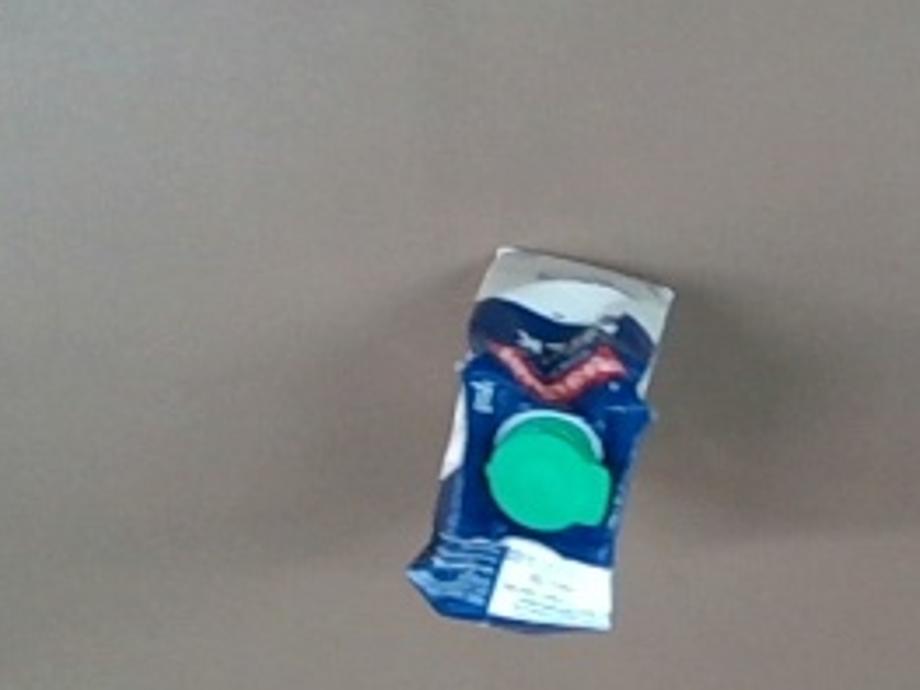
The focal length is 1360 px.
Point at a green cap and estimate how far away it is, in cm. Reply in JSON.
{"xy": [547, 474], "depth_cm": 38.4}
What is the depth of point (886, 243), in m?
0.560
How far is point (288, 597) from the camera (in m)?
0.612
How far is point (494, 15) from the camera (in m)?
0.543
